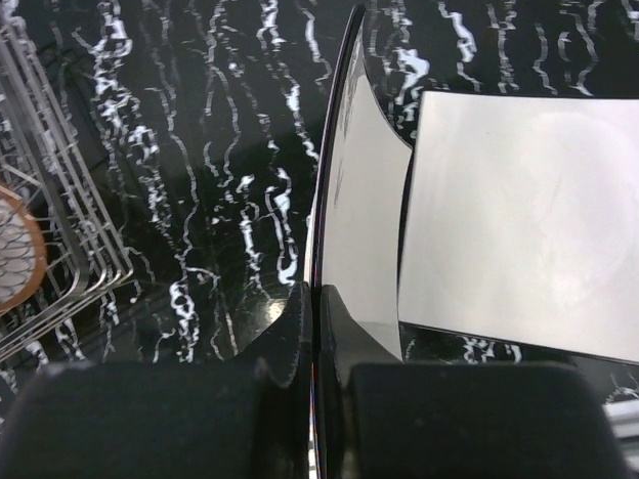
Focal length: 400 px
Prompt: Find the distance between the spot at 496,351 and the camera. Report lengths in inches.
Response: Approx. 14.3 in

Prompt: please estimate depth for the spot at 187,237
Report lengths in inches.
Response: Approx. 17.6 in

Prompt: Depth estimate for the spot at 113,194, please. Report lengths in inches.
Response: Approx. 18.7 in

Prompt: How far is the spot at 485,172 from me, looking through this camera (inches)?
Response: Approx. 14.7 in

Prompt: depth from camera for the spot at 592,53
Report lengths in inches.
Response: Approx. 14.0 in

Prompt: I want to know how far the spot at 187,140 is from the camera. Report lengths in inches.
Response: Approx. 17.9 in

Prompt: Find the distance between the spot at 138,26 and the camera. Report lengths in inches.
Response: Approx. 18.9 in

